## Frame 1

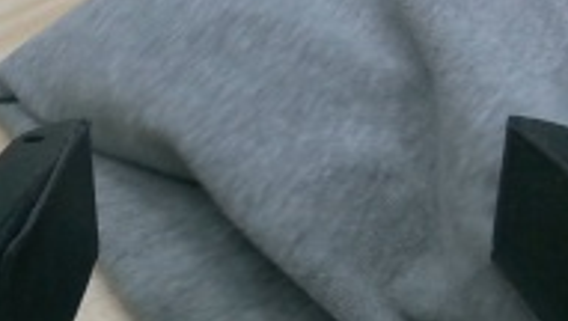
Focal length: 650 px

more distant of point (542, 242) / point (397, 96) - point (397, 96)
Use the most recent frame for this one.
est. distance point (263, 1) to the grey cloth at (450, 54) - 2 inches
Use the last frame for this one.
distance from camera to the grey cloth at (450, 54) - 6 inches
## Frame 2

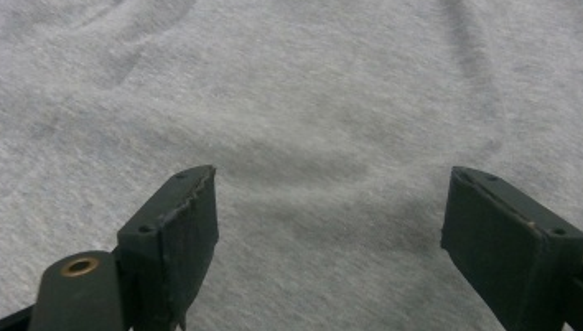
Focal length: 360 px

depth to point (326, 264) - 5 inches
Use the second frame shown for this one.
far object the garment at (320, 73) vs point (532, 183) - the garment at (320, 73)
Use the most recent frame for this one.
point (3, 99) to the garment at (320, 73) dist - 5 inches
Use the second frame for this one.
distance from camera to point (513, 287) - 3 inches
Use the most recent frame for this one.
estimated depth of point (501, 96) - 6 inches
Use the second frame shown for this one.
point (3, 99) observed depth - 6 inches
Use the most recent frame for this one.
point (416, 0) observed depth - 7 inches
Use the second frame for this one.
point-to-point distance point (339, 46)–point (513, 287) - 5 inches
